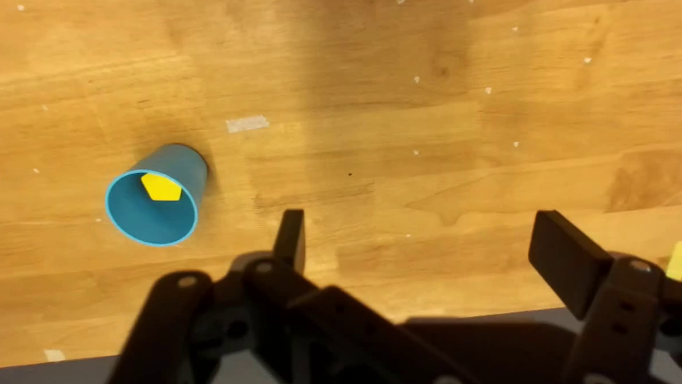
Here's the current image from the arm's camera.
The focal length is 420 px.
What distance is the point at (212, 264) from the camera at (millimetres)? 500
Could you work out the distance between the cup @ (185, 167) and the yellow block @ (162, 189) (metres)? 0.05
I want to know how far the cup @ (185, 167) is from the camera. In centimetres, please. 39
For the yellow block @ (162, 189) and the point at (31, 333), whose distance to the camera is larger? point at (31, 333)
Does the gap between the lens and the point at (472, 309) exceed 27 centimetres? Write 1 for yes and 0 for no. 1
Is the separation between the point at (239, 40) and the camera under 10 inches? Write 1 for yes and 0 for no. 0
